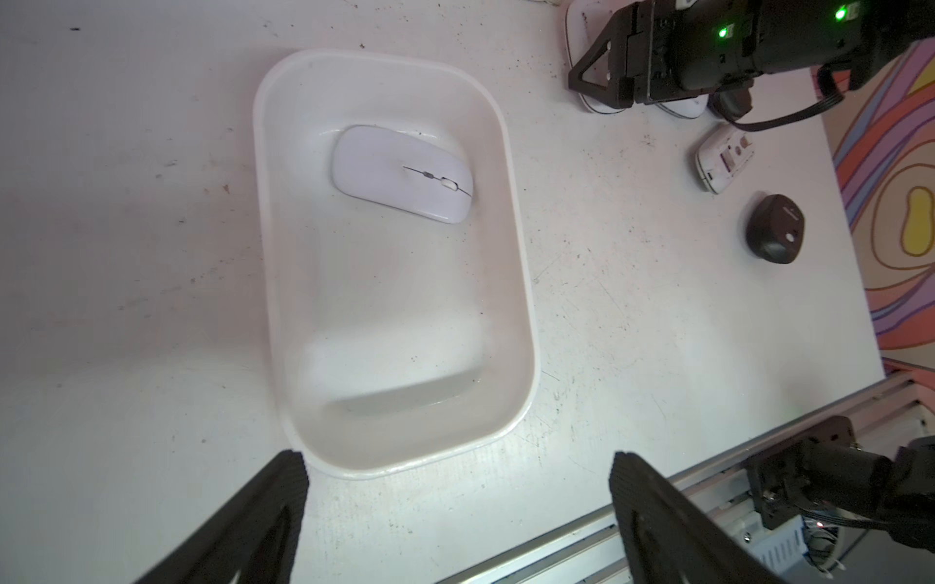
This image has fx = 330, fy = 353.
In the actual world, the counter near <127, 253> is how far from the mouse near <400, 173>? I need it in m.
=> They're about 0.183 m apart.
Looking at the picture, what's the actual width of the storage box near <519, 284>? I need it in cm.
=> 16.0 cm or so.
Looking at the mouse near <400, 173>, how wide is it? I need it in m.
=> Somewhere near 0.056 m.
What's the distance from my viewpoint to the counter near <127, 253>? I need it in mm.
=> Depth: 210 mm.
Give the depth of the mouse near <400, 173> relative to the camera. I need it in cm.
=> About 24.8 cm.
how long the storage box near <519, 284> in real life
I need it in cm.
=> It comes to about 24.5 cm.
